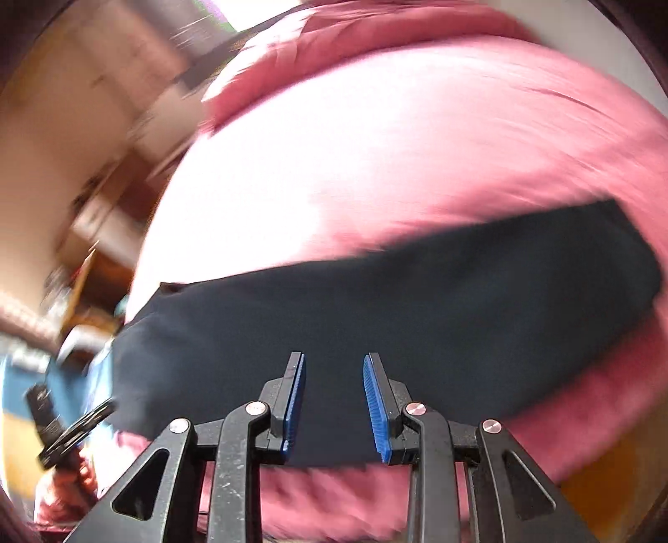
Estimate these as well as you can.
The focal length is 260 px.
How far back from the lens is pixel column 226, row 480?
Measured from the camera, pixel column 226, row 480 is 0.048 meters away.
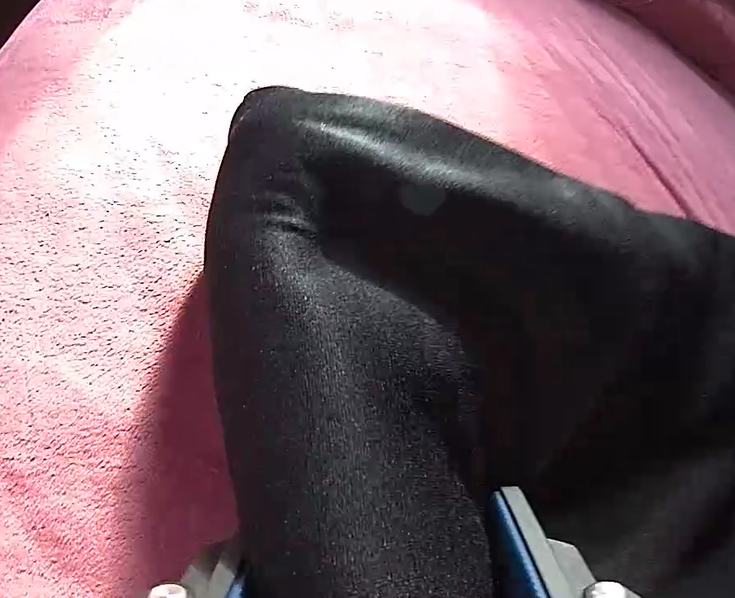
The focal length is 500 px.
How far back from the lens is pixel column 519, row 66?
Measured from the camera, pixel column 519, row 66 is 0.416 meters away.
